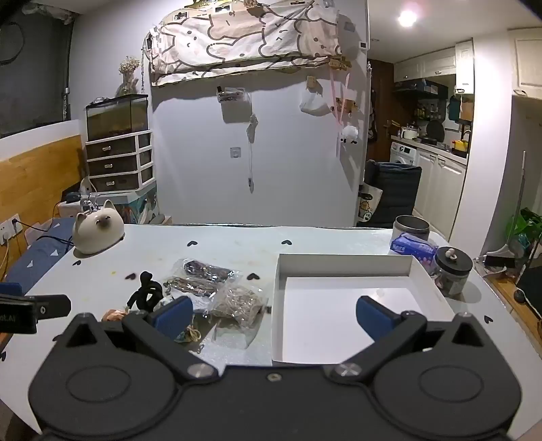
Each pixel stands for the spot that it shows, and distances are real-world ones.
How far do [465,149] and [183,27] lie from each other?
2.12 meters

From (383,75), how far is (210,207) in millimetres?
2669

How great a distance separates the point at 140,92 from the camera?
3.534 feet

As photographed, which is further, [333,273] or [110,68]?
[110,68]

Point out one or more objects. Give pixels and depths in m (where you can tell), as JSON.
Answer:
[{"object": "bags", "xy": [206, 275], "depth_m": 0.496}, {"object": "lidded glass jar", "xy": [452, 271]}, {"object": "metal tin", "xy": [411, 229], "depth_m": 0.597}, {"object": "empty white box", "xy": [341, 265], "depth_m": 0.512}, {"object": "blue tissue pack", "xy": [411, 248], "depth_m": 0.528}]

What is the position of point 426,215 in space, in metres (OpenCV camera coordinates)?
(1.432, -0.158, 2.077)

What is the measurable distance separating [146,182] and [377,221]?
1307mm

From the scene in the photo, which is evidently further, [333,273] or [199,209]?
[199,209]

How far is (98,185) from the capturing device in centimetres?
107.9

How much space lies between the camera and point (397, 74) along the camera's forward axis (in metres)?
2.34

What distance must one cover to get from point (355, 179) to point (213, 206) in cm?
78.5

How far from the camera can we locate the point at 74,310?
0.38 m

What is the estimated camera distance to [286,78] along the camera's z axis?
1.04 m

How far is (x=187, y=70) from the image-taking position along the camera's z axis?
1.01m

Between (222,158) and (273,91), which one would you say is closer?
(273,91)

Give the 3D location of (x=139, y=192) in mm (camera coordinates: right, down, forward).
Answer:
(-694, -198, 1117)

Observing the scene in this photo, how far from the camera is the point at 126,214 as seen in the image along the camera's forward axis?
1.08 metres

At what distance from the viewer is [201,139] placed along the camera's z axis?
1203 mm
